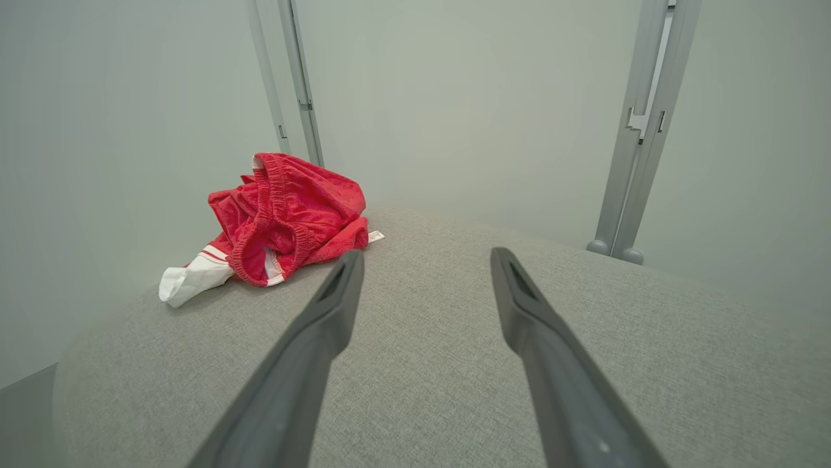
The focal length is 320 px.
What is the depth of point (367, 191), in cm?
110.0
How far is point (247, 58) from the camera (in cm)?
77.3
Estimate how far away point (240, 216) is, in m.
0.377
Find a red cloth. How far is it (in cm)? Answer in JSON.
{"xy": [289, 213], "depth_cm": 38.0}
